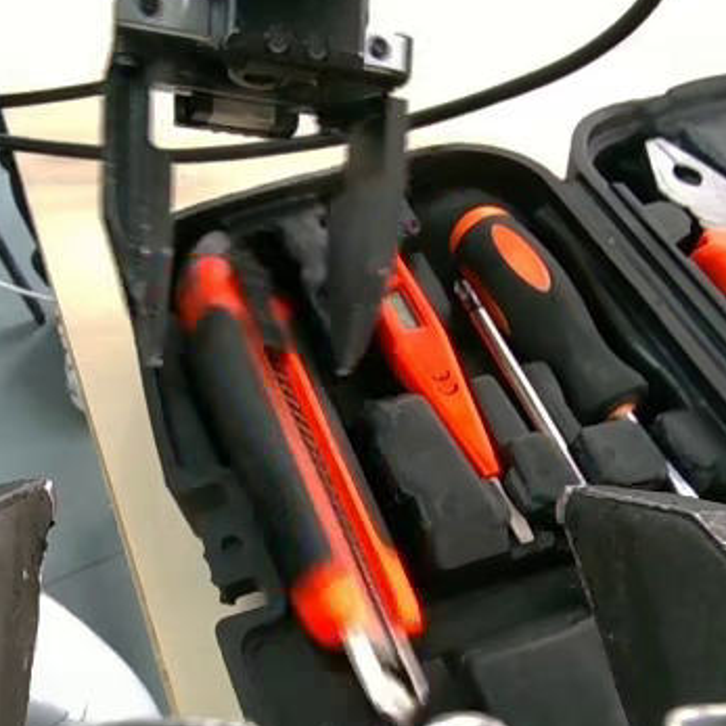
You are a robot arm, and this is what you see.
**Should the operator aim the camera further left or right to push the orange-and-black handle out of the frame sooner?**
left

**Seen through the back of a slide of this image, which side holds the orange-and-black handle, left or right?**
left

**Suppose two copies of the case at (511,645) slid sideways at the same speed in opposite directions. Which way, left or right, is the one that exits the photo last going?**
left

